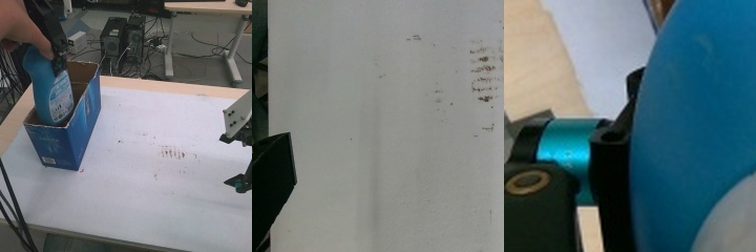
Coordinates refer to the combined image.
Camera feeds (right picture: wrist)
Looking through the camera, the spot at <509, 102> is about 43 centimetres away.
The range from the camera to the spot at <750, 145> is 8 centimetres.
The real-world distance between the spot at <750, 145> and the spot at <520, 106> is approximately 37 centimetres.
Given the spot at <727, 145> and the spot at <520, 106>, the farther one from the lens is the spot at <520, 106>.
